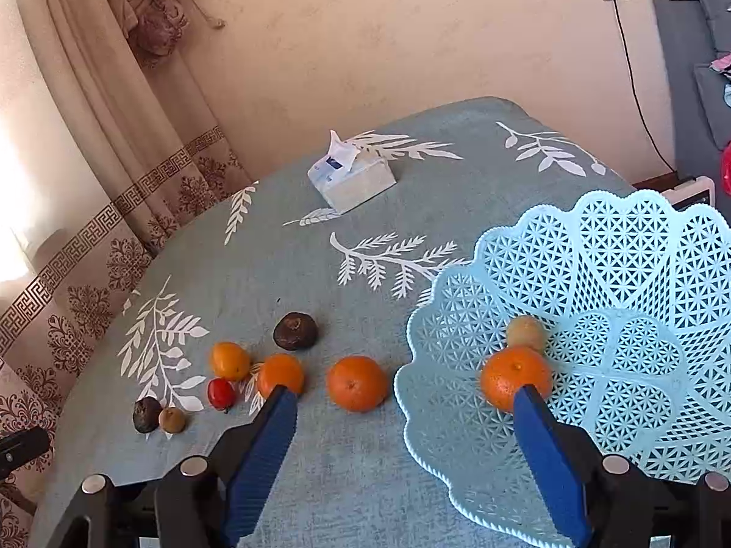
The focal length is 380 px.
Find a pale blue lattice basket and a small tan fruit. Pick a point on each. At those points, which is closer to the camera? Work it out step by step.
Pale blue lattice basket: at (680, 335), depth: about 18.2 cm
Small tan fruit: at (526, 332), depth: about 21.6 cm
Compare the depths: 18.2 < 21.6
Closer: pale blue lattice basket
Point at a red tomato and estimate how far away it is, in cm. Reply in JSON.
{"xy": [221, 393], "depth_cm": 29.7}
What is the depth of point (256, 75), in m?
1.06
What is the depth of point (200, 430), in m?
0.29
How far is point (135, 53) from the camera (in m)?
0.74
